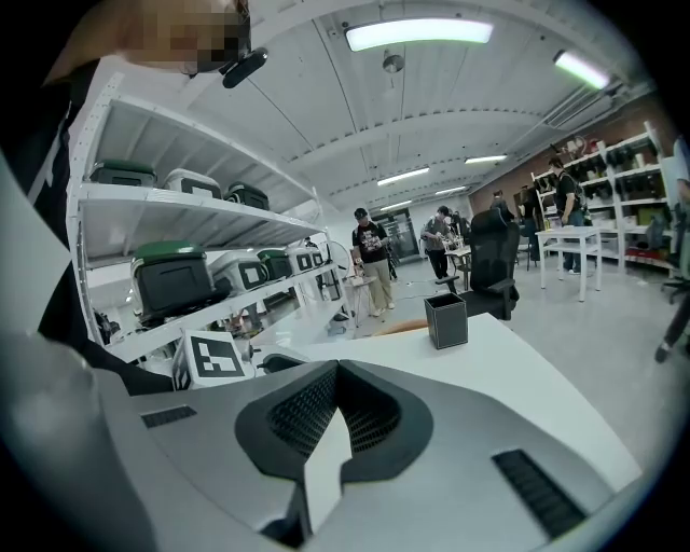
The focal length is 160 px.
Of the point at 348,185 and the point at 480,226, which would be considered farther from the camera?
the point at 348,185

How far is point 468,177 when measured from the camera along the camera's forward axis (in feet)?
12.59

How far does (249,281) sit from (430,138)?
11.686 feet

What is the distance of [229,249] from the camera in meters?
1.11

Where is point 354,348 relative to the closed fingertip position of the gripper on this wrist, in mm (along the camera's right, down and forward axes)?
(44, 182, 409)

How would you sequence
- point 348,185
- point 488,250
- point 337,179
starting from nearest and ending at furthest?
point 488,250, point 337,179, point 348,185

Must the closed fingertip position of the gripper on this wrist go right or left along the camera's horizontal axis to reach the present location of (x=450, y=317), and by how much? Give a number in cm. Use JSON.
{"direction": "right", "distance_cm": 26.4}

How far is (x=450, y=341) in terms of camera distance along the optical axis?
0.35 meters

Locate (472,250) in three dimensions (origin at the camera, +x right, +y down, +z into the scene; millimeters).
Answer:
(1136, -242, 1196)

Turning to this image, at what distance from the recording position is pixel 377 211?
4.54 meters

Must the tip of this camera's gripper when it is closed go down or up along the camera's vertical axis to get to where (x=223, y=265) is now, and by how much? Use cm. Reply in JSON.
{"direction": "up", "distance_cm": 11.3}

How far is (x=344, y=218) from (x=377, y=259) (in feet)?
8.46

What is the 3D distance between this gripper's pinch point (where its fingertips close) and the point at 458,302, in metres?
0.36

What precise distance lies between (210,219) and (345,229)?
161.81 inches

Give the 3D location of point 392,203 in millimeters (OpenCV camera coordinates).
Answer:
(1463, -2201, 4412)

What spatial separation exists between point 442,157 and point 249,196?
427.5 centimetres

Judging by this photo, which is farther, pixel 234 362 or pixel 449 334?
pixel 449 334

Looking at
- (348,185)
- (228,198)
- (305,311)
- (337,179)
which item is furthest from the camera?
(348,185)

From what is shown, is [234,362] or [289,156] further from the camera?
[289,156]

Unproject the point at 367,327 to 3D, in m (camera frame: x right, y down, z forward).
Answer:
(0.333, 0.679, 2.188)

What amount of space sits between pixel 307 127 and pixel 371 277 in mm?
2190

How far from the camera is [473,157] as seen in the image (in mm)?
2406

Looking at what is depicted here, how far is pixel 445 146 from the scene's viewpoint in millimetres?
2435

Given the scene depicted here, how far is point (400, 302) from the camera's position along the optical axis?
2679mm

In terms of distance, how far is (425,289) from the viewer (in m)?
2.89

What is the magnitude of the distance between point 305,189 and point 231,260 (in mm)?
1138

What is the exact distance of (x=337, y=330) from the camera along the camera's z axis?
5.993ft
